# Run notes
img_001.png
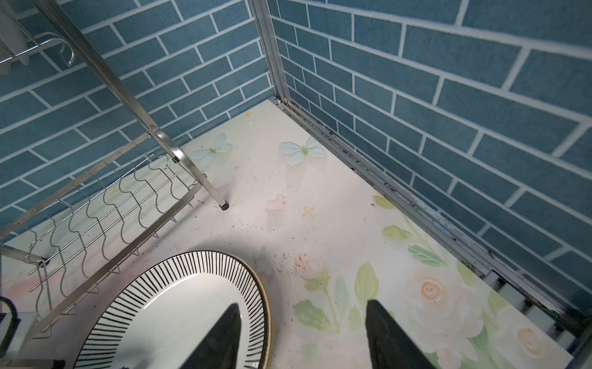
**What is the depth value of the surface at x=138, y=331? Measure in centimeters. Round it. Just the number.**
28

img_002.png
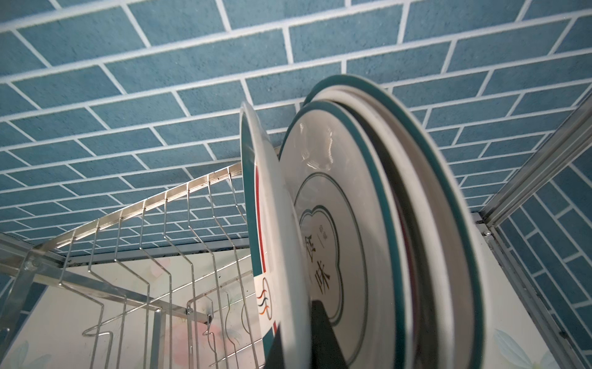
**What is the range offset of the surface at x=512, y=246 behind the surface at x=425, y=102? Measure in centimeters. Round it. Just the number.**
18

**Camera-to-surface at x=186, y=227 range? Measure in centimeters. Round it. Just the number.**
52

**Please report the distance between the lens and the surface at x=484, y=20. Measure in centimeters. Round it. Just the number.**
23

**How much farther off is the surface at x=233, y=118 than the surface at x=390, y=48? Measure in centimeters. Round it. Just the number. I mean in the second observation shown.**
6

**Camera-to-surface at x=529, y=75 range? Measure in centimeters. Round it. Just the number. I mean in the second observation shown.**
28

